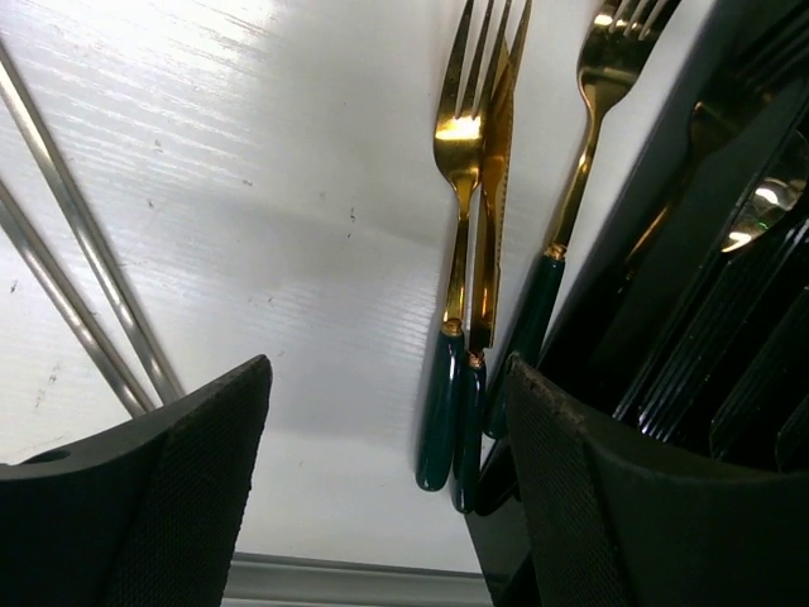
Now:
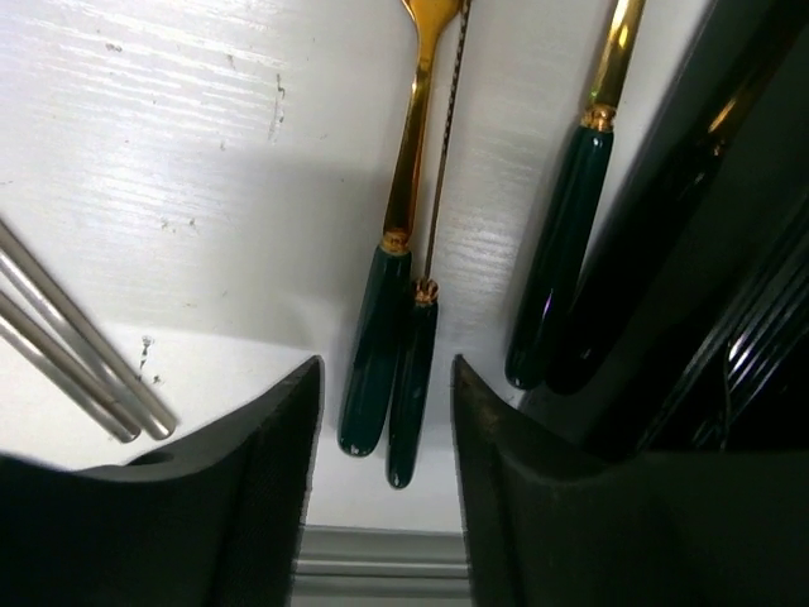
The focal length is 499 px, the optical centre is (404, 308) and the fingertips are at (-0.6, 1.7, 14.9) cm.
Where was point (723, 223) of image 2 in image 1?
[634, 323]
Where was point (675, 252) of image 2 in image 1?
[603, 341]
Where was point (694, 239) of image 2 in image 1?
[615, 333]
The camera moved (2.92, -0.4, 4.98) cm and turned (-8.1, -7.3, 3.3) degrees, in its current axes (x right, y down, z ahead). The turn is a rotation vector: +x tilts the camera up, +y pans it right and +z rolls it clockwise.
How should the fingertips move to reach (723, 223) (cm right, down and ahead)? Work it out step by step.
In image 1: (634, 323)
Lens distortion: small, but the shift is too small to rely on once the turn is undone
Depth ≈ 13.1 cm
Right of the camera = (x - centre x) × depth / focal length = (723 - 404) × 13.1 / 499 = 8.4 cm
Down from the camera = (y - centre y) × depth / focal length = (223 - 308) × 13.1 / 499 = -2.2 cm
From the fingertips = (right, down, depth) - fingertips = (8.4, -2.2, 13.1) - (-0.6, 1.7, 14.9) = (9.0, -3.9, -1.8) cm
Would closing now pinch that exact spot? no
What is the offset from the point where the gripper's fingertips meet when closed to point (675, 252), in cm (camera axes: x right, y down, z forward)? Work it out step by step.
In image 1: (603, 341)
Lens distortion: small
Corrected for the turn = (603, 341) rotated by (8.1, 7.3, -3.3) degrees = (681, 256)
Shift in x = 681 - 675 = 6 px, too small to triangulate
Depth ≈ 13.6 cm
Right of the camera = (x - centre x) × depth / focal length = (675 - 404) × 13.6 / 499 = 7.4 cm
Down from the camera = (y - centre y) × depth / focal length = (252 - 308) × 13.6 / 499 = -1.5 cm
From the fingertips = (right, down, depth) - fingertips = (7.4, -1.5, 13.6) - (-0.6, 1.7, 14.9) = (8.0, -3.2, -1.3) cm
Would closing now pinch that exact spot? no
